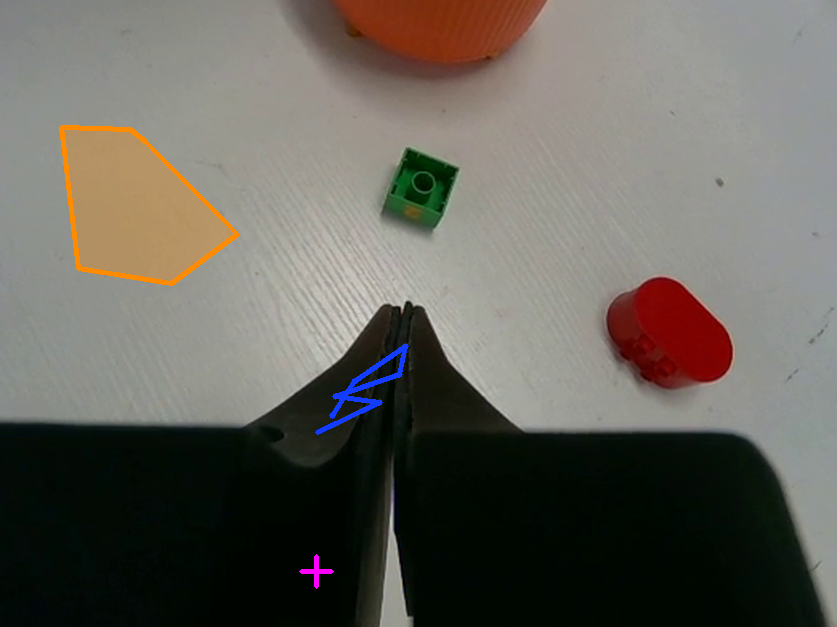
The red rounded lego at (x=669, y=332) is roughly 6.3 centimetres across.
